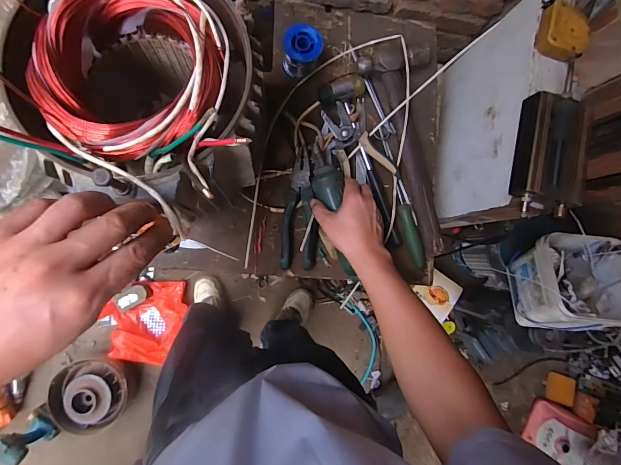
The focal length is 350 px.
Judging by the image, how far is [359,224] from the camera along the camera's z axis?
48.5 cm

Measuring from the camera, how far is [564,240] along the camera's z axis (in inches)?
36.47

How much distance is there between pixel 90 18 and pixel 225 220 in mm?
315

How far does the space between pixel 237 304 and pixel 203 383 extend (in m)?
0.812

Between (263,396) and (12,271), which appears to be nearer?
(12,271)

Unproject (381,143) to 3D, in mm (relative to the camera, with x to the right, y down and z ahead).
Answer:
(122, -153, 604)

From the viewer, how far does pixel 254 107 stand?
338 mm

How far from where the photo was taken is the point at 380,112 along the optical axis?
59.7 cm

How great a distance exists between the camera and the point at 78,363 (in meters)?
1.244

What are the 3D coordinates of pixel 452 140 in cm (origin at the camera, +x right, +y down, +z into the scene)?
(28.6, -18.8, 71.6)

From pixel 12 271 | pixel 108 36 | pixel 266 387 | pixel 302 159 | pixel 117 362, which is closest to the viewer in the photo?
pixel 12 271

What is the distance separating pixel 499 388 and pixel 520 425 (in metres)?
0.134

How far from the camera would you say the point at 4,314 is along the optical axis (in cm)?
19.5

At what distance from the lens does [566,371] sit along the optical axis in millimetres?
1362

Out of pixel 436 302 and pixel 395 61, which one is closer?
pixel 395 61

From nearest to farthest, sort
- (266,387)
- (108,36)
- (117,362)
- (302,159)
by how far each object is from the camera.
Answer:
1. (108,36)
2. (266,387)
3. (302,159)
4. (117,362)

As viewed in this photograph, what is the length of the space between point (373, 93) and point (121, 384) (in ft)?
4.089

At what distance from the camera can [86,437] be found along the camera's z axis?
1272 millimetres

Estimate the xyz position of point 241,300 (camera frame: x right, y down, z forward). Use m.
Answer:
(-0.265, 0.257, 1.361)

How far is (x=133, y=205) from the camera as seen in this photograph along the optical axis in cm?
24.7

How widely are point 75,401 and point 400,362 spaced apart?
4.073 ft

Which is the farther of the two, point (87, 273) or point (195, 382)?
point (195, 382)

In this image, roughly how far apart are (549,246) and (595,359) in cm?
74.9
